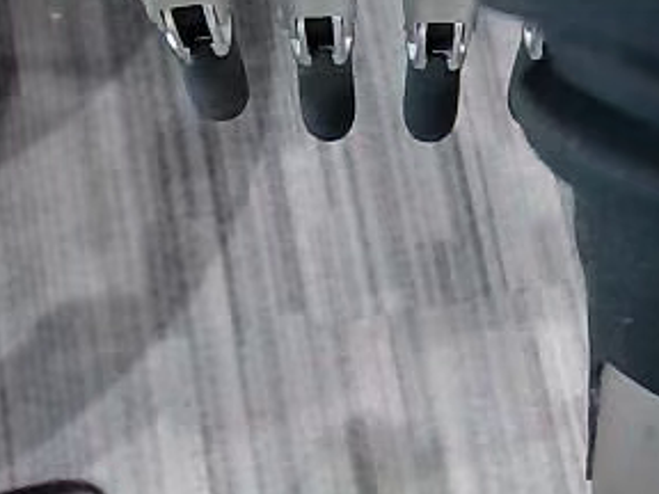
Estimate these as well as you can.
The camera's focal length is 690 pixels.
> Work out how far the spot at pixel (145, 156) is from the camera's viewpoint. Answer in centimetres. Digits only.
63
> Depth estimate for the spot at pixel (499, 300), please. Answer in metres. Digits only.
0.61
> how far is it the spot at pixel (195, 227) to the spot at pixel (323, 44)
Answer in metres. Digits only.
0.45
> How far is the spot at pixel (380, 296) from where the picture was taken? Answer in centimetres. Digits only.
61
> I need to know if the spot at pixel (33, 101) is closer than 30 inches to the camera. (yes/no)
Yes
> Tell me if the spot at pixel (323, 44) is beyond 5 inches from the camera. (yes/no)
Yes
